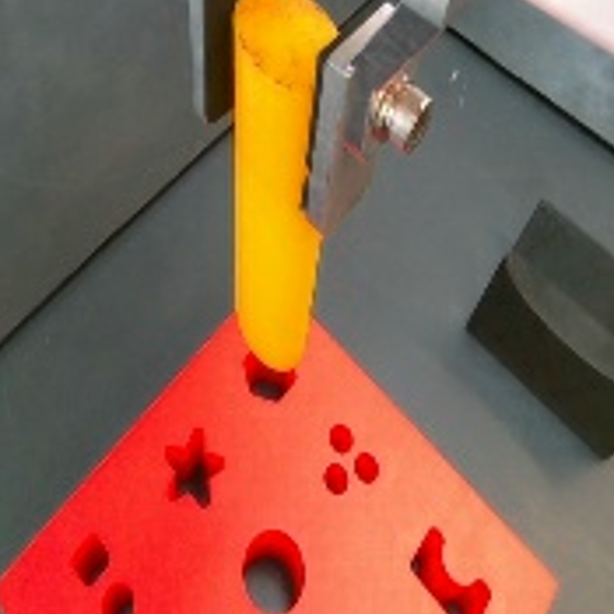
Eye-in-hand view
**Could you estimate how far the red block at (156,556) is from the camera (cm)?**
About 31.6 cm.

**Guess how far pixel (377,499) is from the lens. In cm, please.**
About 34.7 cm.

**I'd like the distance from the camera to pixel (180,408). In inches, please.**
About 13.8 in.

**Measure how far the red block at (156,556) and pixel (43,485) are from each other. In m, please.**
About 0.110 m.

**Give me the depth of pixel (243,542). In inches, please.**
About 12.8 in.

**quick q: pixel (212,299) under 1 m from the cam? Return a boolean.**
True

